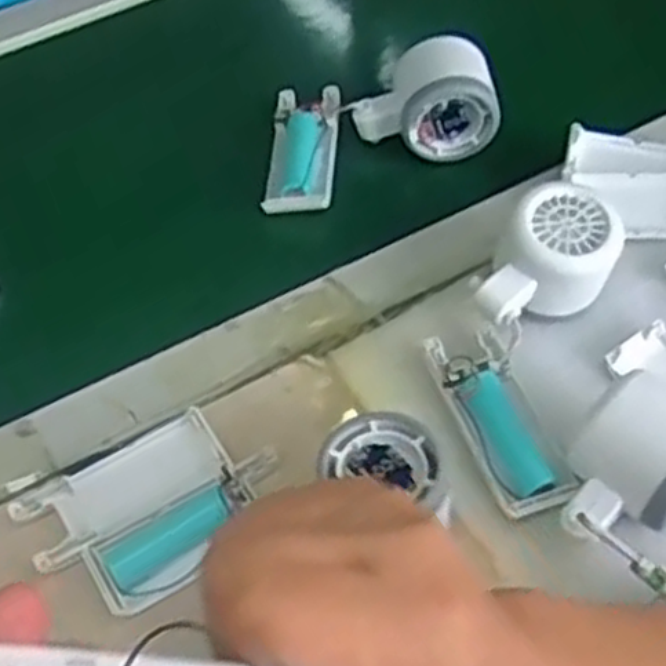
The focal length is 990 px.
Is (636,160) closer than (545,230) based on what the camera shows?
No

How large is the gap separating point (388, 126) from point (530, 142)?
12.9cm

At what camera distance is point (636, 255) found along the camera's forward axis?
1.806 feet

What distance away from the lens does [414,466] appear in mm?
437

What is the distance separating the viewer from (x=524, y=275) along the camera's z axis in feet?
1.67

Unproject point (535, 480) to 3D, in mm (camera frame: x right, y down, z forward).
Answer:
(94, 69, 469)

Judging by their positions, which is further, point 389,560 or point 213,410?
point 213,410

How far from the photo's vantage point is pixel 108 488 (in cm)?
47.7

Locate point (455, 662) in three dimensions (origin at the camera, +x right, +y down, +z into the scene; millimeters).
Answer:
(26, 71, 214)

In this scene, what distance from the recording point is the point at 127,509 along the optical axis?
1.549ft

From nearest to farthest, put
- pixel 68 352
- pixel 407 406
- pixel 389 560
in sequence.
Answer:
pixel 389 560 → pixel 407 406 → pixel 68 352

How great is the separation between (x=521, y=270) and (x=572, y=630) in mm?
259

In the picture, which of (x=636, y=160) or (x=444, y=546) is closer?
(x=444, y=546)

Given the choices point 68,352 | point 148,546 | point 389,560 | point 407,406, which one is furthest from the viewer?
point 68,352

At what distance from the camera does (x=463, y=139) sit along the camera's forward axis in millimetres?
616

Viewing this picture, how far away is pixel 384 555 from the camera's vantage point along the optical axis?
21.8 cm

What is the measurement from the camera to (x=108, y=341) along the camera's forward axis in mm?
566

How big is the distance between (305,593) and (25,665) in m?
0.06

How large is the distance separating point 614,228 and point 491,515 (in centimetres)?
16.0

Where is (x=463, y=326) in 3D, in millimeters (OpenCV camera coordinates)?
(69, -3, 533)

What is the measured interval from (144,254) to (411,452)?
0.704ft

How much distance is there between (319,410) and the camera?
0.51m

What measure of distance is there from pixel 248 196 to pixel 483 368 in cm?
18.7
